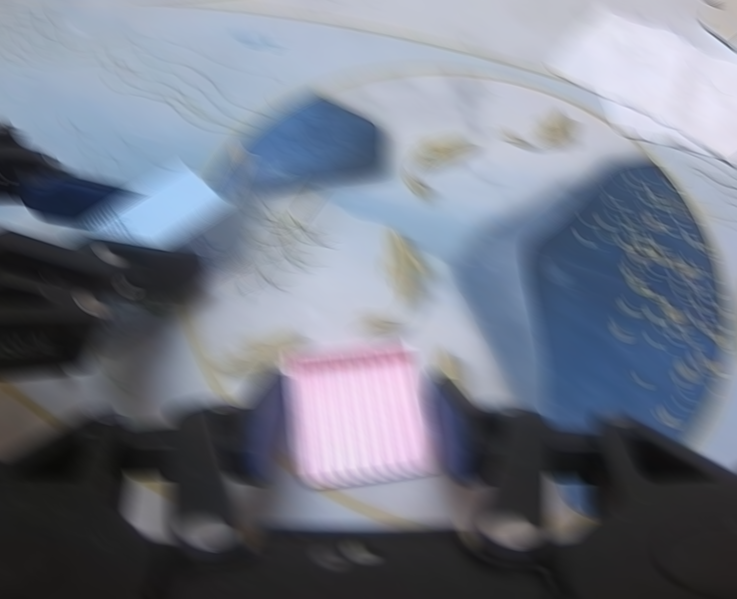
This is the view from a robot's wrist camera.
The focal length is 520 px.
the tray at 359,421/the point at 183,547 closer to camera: point at 183,547
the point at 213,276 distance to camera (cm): 20
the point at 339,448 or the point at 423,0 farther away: point at 423,0
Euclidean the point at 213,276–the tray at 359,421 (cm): 9
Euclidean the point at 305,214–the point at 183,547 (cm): 18
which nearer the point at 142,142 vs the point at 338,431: point at 338,431
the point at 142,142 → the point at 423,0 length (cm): 23
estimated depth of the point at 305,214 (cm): 22
